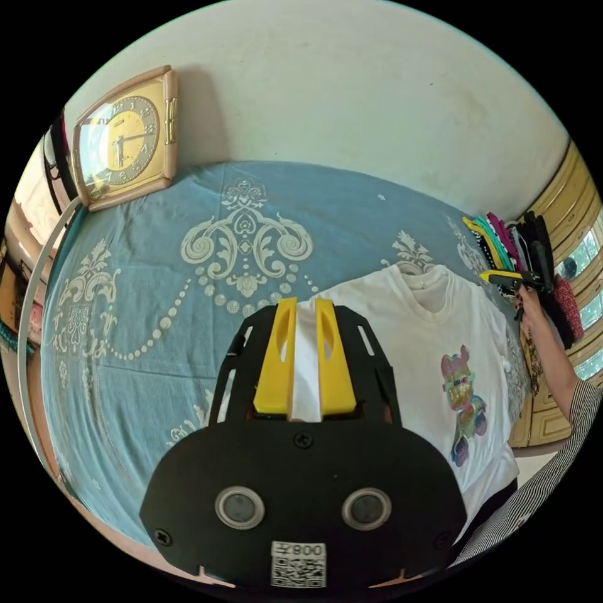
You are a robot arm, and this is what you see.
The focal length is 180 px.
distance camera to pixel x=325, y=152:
0.450 m
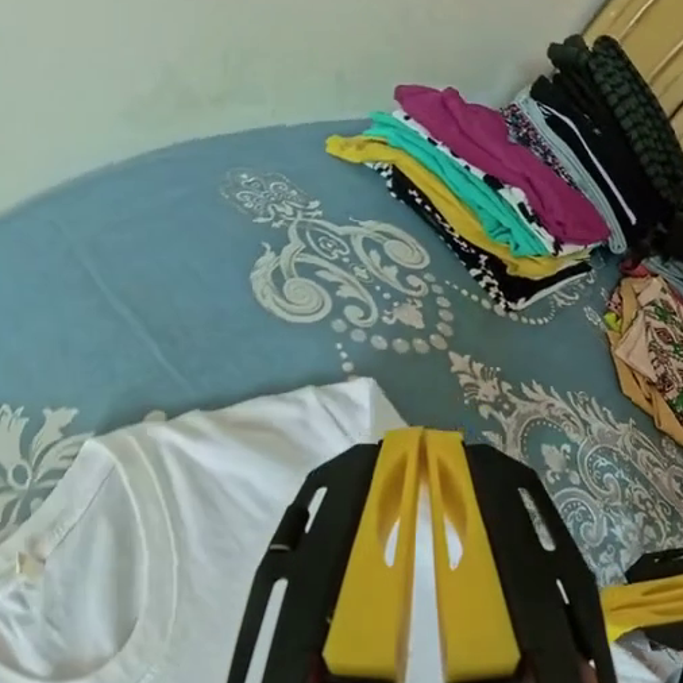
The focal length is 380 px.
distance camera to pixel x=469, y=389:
0.425 m
